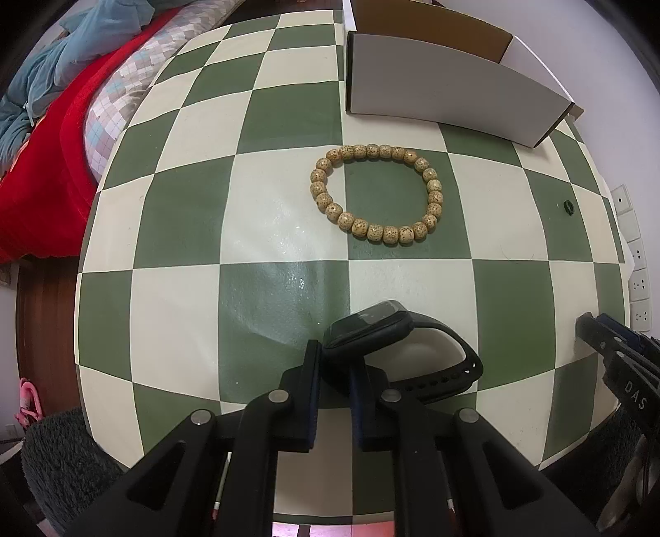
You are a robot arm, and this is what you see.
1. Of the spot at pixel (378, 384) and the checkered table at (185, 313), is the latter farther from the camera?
yes
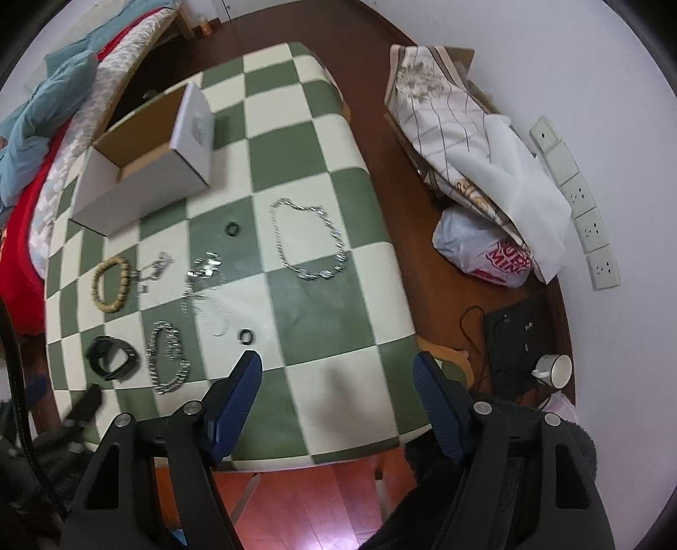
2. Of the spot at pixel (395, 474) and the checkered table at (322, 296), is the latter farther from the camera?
no
